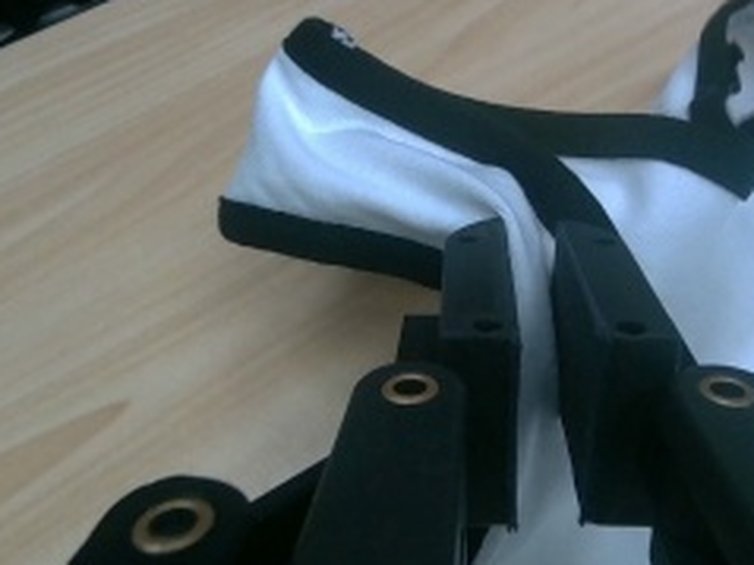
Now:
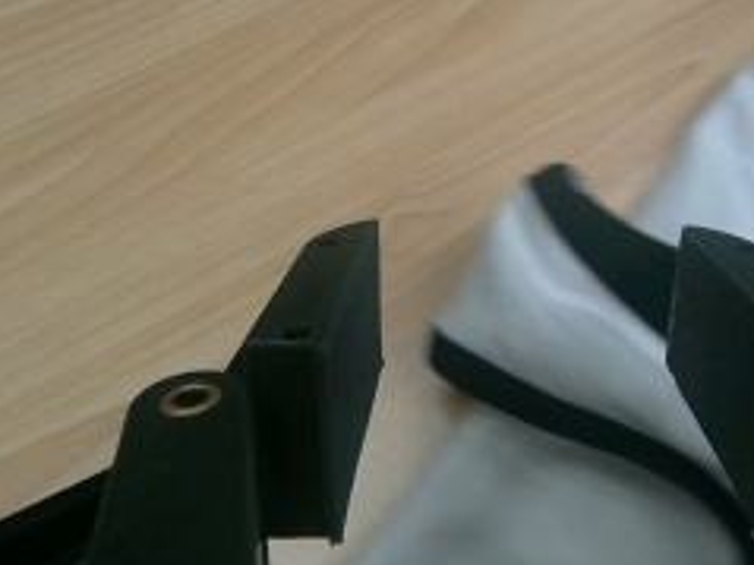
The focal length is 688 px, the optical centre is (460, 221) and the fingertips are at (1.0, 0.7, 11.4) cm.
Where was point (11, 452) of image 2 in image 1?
[3, 451]
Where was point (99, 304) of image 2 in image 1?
[98, 314]
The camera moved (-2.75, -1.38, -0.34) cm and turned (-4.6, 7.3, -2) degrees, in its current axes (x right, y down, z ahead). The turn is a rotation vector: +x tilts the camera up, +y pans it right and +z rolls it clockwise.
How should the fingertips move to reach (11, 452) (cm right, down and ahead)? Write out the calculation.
In image 1: (3, 451)
Lens distortion: small
Corrected for the turn = (3, 451) rotated by (4.6, -7.3, 2) degrees = (-130, 392)
Shift in x = -130 - 11 = -141 px
Pixels from centre = -130 - 460 = -590 px
Depth = (focal length · move right - pixels from centre · move ahead) / shift = (688 · (-2.75) - (-590) · (-0.34)) / (-141) = (-1892 - 200.6) / (-141) = -2092.6 / (-141) = 14.8 cm
Right of the camera = (x - centre x) · depth / focal length = (11 - 460) · 14.8 / 688 = -9.7 cm
Down from the camera = (y - centre y) · depth / focal length = (452 - 221) · 14.8 / 688 = 5.0 cm
Offset = (right, down, depth) - fingertips = (-9.7, 5.0, 14.8) - (1.0, 0.7, 11.4) = (-10.7, 4.3, 3.4) cm
Between the fingers? no
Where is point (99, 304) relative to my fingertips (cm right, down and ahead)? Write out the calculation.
In image 1: (98, 314)
Lens distortion: small
Corrected for the turn = (98, 314) rotated by (4.6, -7.3, 2) degrees = (-22, 248)
Shift in x = -22 - 99 = -121 px
Pixels from centre = -22 - 460 = -482 px
Depth = (focal length · move right - pixels from centre · move ahead) / shift = (688 · (-2.75) - (-482) · (-0.34)) / (-121) = (-1892 - 163.88) / (-121) = -2055.88 / (-121) = 17.0 cm
Right of the camera = (x - centre x) · depth / focal length = (99 - 460) · 17.0 / 688 = -8.9 cm
Down from the camera = (y - centre y) · depth / focal length = (304 - 221) · 17.0 / 688 = 2.1 cm
Offset = (right, down, depth) - fingertips = (-8.9, 2.1, 17.0) - (1.0, 0.7, 11.4) = (-9.9, 1.4, 5.6) cm
Between the fingers? no
